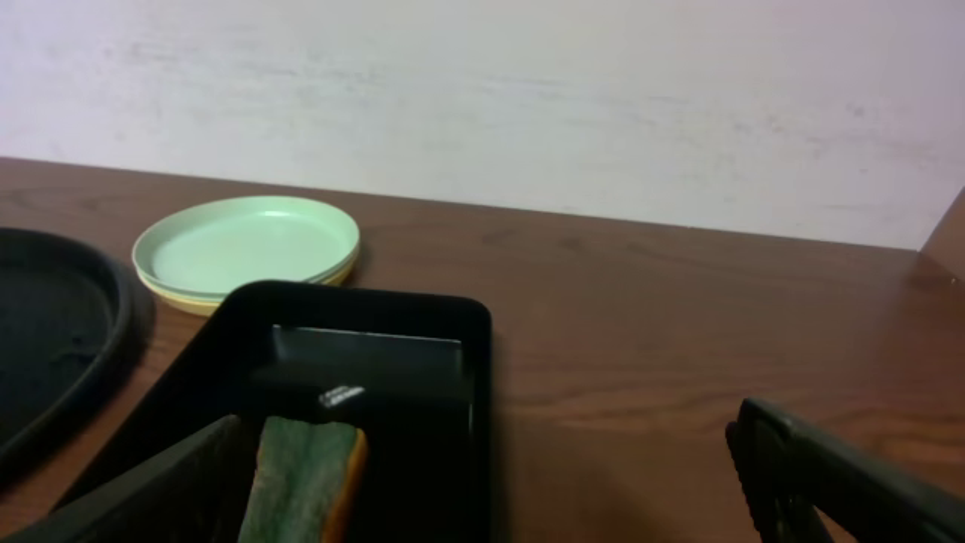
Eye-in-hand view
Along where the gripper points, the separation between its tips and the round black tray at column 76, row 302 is 253 mm.
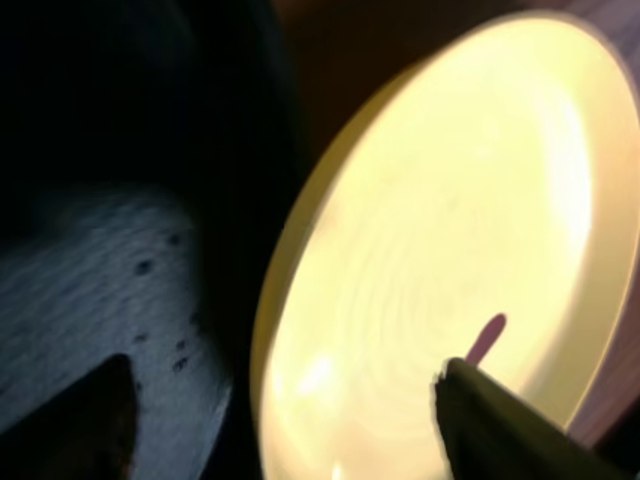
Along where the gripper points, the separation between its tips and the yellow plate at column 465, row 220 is 86 mm.
